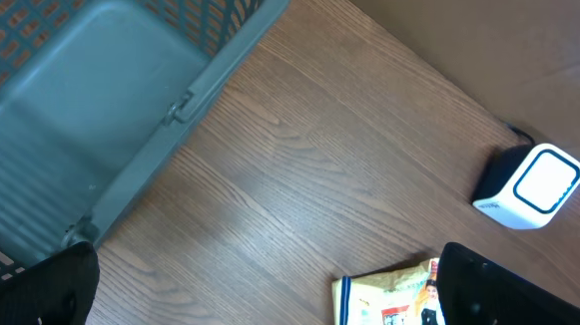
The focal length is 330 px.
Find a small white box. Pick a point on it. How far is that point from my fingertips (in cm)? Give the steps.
Where the fingertips would meet: at (258, 261), depth: about 9.5 cm
Small white box: at (527, 185), depth: about 47.6 cm
Ahead = object depth - fingertip depth = 47.6 - 9.5 = 38.1 cm
Right of the fingertips: about 39.5 cm
Down from the fingertips: about 2.5 cm
Total distance = sqrt(ahead^2 + right^2 + down^2) = sqrt(38.1^2 + 39.5^2 + 2.5^2) = 54.9 cm
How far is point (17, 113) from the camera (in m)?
0.434
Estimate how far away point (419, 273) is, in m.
0.454
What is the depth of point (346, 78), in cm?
54.2
